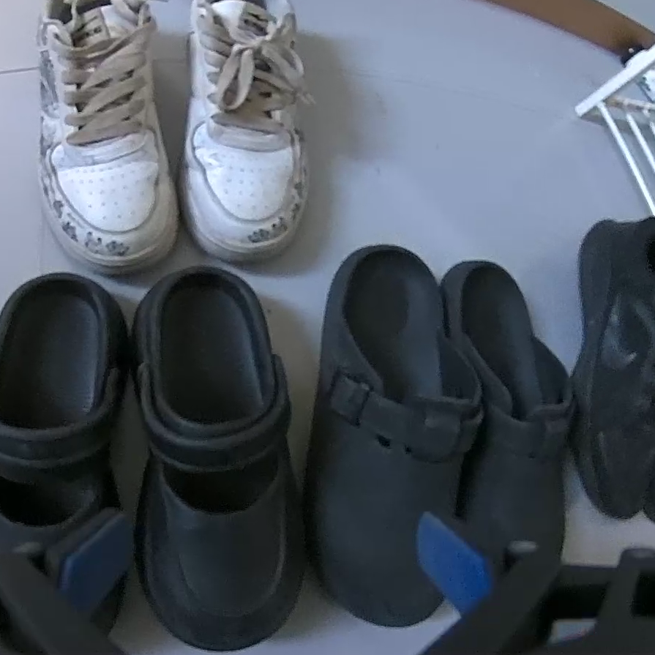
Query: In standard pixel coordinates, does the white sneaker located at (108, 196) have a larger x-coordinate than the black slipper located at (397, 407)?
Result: no
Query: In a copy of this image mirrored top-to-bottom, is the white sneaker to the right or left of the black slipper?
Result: left
